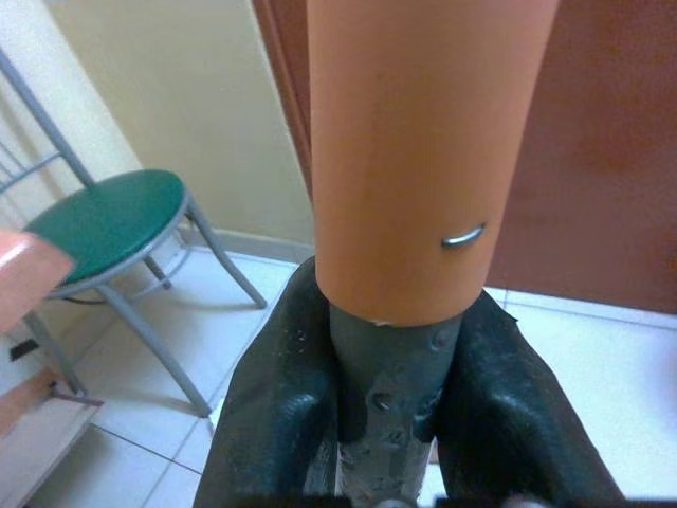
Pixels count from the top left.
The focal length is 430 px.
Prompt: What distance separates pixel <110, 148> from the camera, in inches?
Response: Approximately 41.6 inches.

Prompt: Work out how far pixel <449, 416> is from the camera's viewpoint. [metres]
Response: 0.069 metres from the camera.

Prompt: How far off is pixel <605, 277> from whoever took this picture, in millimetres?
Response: It's 855 millimetres away.

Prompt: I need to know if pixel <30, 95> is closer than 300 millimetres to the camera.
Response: No

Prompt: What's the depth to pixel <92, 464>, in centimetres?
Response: It's about 84.0 centimetres away.

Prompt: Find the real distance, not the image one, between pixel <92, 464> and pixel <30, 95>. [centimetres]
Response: It's about 71.6 centimetres.

